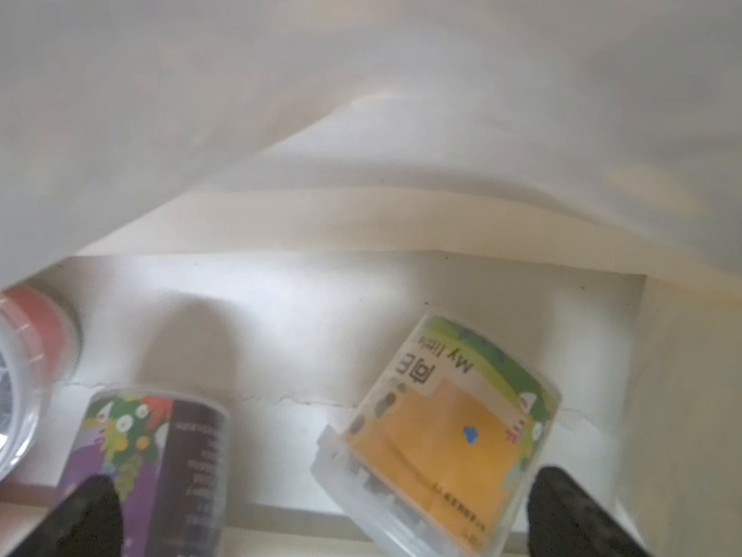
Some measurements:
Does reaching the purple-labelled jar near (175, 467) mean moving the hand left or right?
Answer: left
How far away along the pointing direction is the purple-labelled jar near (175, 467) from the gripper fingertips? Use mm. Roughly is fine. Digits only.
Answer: 47
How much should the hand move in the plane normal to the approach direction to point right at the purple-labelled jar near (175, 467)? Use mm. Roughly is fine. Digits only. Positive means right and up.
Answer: -48, -52
